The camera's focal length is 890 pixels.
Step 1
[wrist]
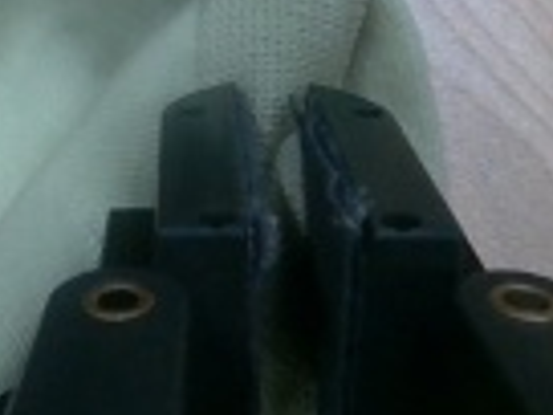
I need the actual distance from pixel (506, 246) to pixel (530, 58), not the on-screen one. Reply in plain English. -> 2.8 cm or so.
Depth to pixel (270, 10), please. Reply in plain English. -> The depth is 9.1 cm.
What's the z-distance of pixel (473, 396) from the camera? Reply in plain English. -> Depth: 7.0 cm.
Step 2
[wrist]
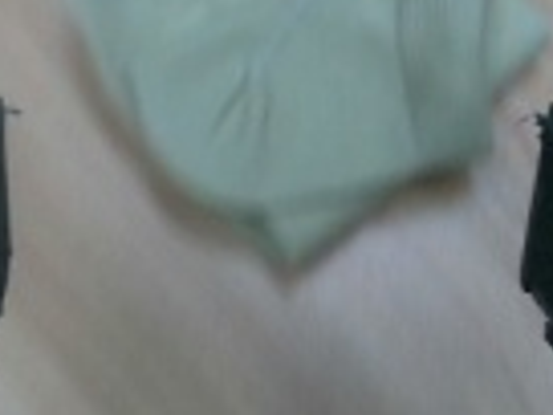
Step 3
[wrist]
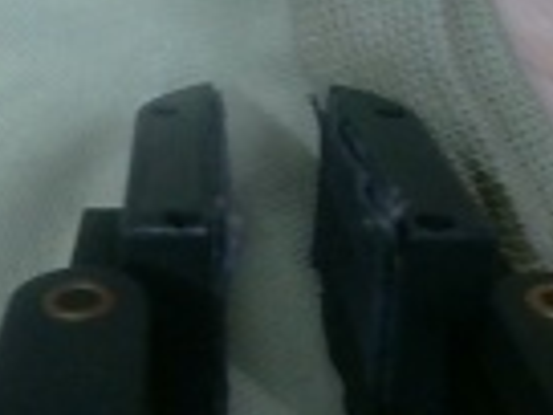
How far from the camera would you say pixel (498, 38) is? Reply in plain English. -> 10.3 cm from the camera.
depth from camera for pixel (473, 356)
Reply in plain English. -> I'd estimate 7.6 cm.
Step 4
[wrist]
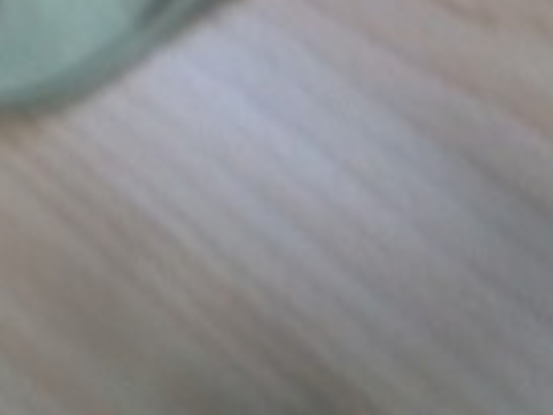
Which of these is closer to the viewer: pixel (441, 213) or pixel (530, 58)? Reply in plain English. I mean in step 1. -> Pixel (441, 213) is closer.
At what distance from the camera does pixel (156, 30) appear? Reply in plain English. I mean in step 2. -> That's 18.9 cm.
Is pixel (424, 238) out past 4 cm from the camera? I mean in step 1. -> yes
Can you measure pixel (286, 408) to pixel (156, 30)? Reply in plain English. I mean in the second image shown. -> Roughly 8.3 cm in a straight line.
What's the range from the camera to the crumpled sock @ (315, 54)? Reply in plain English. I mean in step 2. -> That's 18.8 cm.
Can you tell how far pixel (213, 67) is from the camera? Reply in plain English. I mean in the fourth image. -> Roughly 16.9 cm.
